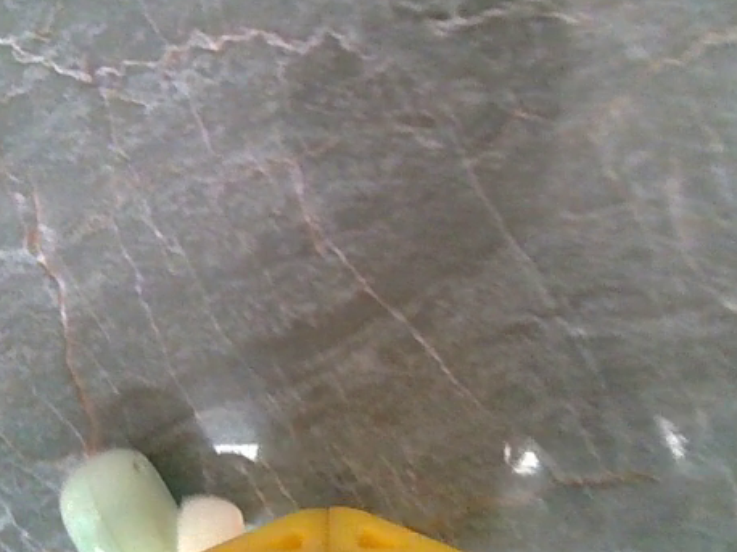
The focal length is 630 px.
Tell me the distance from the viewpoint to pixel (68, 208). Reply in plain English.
Seen from the camera, pixel (68, 208) lies at a depth of 8.3 cm.
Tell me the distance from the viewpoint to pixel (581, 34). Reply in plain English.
Seen from the camera, pixel (581, 34) lies at a depth of 7.2 cm.
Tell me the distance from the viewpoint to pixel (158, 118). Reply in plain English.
Seen from the camera, pixel (158, 118) lies at a depth of 7.9 cm.
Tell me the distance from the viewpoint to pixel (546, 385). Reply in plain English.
Seen from the camera, pixel (546, 385) lies at a depth of 8.5 cm.
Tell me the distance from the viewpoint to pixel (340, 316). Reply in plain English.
Seen from the camera, pixel (340, 316) lies at a depth of 8.4 cm.
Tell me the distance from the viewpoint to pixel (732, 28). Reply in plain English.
Seen from the camera, pixel (732, 28) lies at a depth of 7.0 cm.
